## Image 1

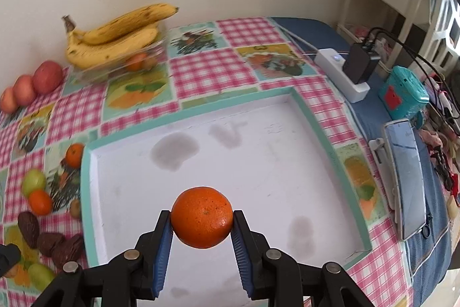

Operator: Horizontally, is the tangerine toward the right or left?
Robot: left
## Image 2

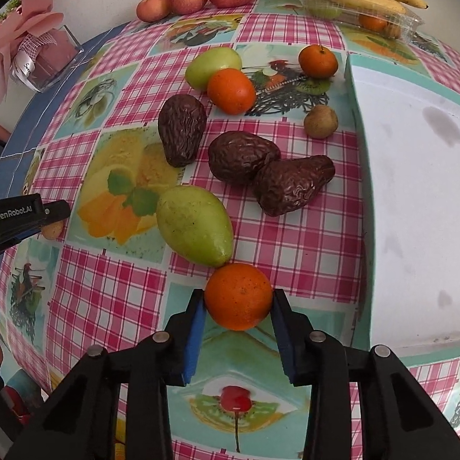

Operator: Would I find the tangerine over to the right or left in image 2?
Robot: right
